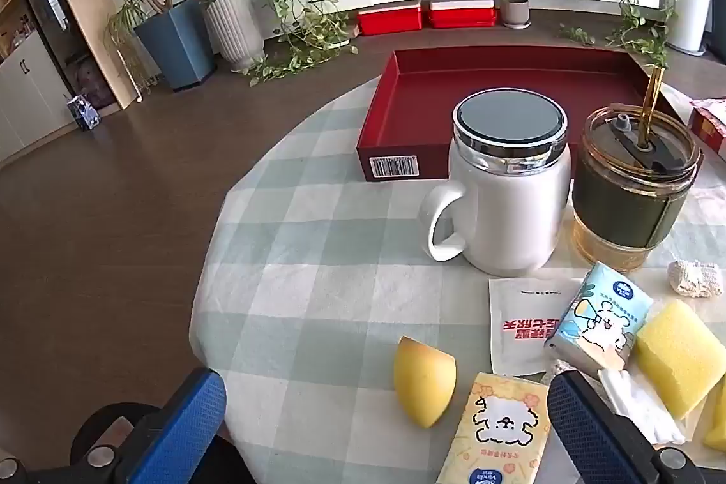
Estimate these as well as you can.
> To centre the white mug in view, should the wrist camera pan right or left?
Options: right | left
right
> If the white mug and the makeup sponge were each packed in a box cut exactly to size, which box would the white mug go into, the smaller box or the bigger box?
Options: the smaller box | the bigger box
the bigger box
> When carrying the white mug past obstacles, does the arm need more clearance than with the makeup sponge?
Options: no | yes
yes
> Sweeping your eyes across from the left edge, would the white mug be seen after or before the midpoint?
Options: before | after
after
